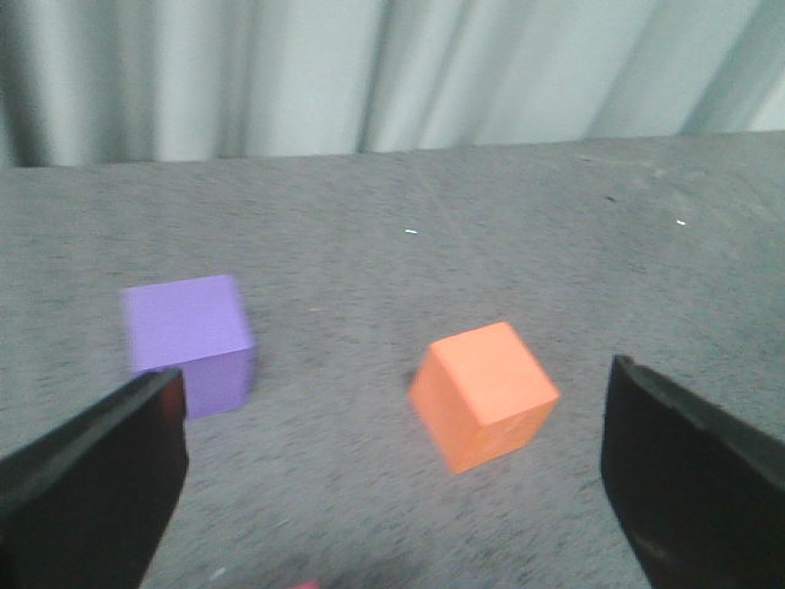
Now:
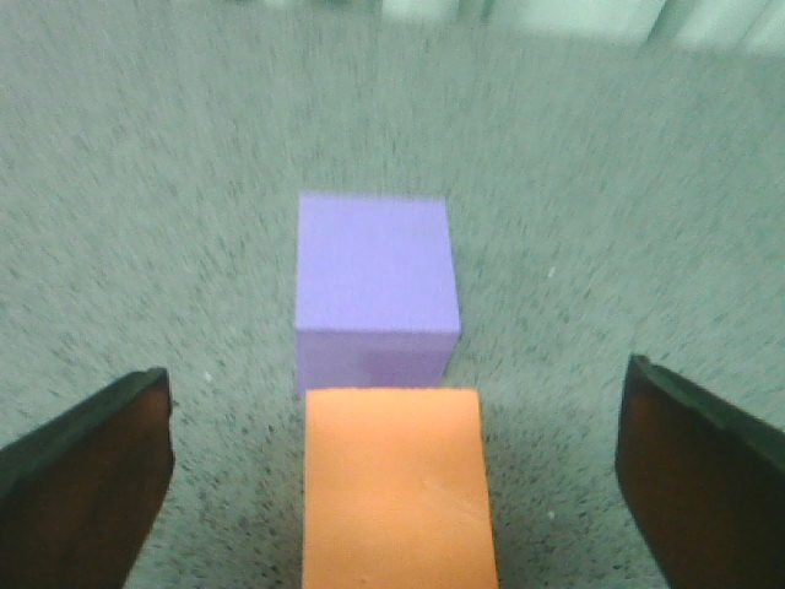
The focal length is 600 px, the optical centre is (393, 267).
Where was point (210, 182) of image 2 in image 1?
[41, 302]
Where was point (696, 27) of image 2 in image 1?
[385, 138]
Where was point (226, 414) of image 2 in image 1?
hidden
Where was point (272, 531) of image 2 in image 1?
hidden
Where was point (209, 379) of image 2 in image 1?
hidden
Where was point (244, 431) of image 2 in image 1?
hidden
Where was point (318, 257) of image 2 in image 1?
[141, 320]
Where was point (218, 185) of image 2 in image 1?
[49, 303]
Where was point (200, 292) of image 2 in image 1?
[51, 379]
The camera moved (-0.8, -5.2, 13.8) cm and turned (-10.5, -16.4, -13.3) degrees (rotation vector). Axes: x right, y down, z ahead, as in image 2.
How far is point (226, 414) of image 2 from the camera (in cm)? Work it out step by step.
Match in image 1: hidden, so can't triangulate
Depth ≈ 24.9 cm
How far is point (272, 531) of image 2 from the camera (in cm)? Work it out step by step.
Match in image 1: hidden, so can't triangulate
Depth ≈ 22.7 cm
